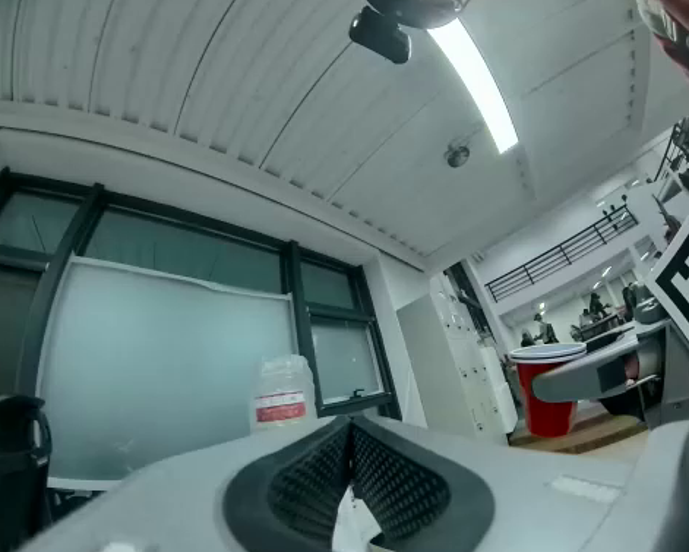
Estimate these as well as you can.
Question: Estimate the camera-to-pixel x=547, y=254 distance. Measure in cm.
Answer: 572 centimeters

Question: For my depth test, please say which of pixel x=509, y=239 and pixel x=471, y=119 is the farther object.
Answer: pixel x=509, y=239

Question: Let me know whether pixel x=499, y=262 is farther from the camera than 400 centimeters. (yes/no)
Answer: yes

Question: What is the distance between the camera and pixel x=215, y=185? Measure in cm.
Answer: 148 centimeters

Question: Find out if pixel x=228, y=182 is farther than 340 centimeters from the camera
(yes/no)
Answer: no

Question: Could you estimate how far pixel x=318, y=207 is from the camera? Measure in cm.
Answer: 212 centimeters

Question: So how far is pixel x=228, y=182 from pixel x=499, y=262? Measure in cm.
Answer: 842 centimeters

